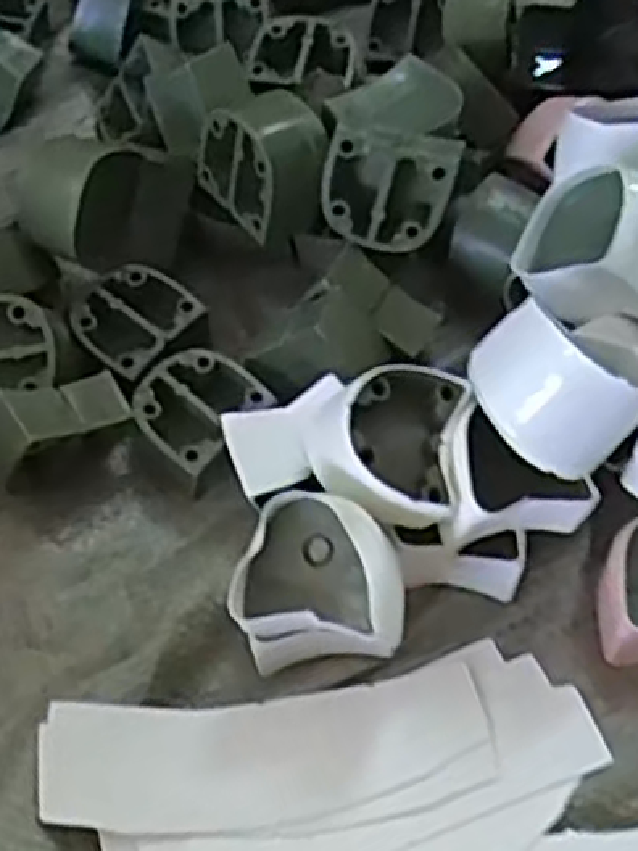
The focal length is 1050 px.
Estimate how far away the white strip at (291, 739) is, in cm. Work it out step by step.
Endpoints: (37, 780), (490, 734)
Physical size ~ 13.8 cm
Size in the image = sqrt((490 - 37)**2 + (780 - 734)**2) = 455 px
Distance from the camera = focal length * physical size / size in the image = 1050 * 13.8 / 455 = 31.8 cm
